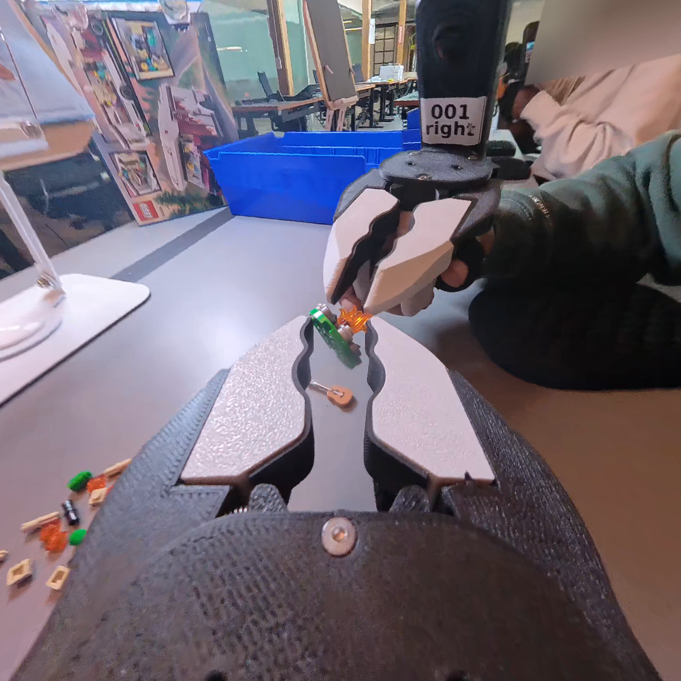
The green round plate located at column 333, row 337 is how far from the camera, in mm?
124 millimetres
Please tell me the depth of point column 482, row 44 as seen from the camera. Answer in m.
0.145 metres
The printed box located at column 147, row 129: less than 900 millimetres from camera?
Yes
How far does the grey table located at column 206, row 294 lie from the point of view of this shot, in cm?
34.0 centimetres
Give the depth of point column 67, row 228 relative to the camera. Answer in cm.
217.4 centimetres
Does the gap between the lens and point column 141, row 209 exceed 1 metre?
No
